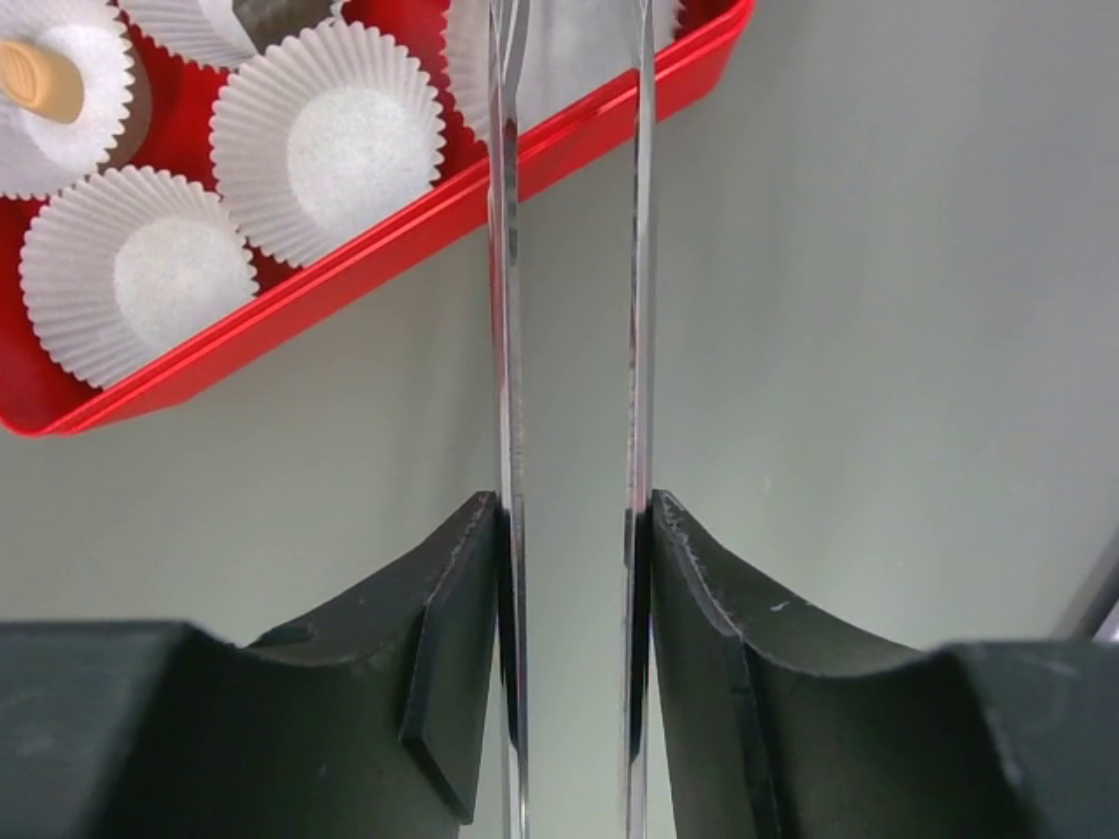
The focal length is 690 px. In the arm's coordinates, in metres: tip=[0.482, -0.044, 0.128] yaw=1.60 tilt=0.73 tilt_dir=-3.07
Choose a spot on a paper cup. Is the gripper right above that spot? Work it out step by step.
Paper cup: pixel (107, 53)
Going straight down, the gripper lands at: (588, 432)
Error right in the picture ≈ -0.152 m
Error up in the picture ≈ 0.127 m
Picture right, in the arm's axes = (cos(yaw), sin(yaw)) = (cos(1.60), sin(1.60)) = (-0.029, 1.000)
Picture up, in the arm's axes = (-sin(yaw), cos(yaw)) = (-1.000, -0.029)
Move = error right · picture right + error up · picture up = -0.152 · (-0.029, 1.000) + 0.127 · (-1.000, -0.029) = (-0.123, -0.156) m
New position = tip + move = (0.482, -0.044) + (-0.123, -0.156) = (0.359, -0.200) m
Distance to move = √((-0.123)² + (-0.156)²) = 0.199 m
Lined up (within 0.02 m)? 0.199 ≥ 0.02, so no
